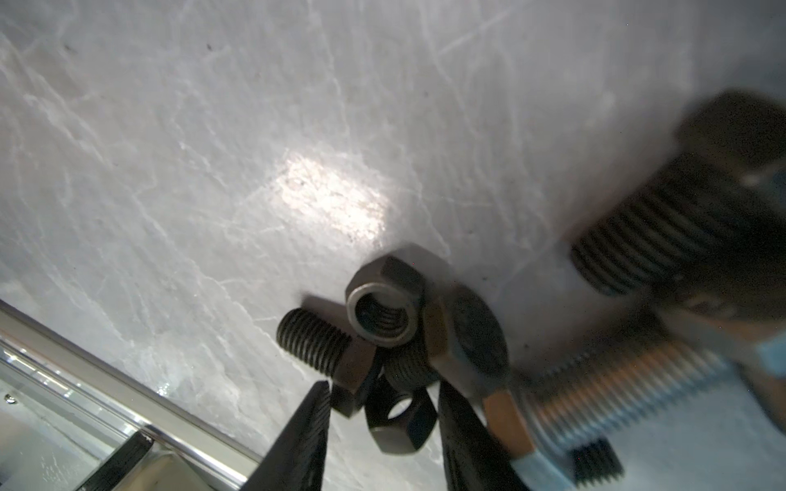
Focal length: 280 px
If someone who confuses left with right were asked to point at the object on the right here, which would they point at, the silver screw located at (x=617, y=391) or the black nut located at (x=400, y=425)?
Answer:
the black nut
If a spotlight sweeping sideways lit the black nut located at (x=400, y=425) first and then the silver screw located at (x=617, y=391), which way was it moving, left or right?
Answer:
right
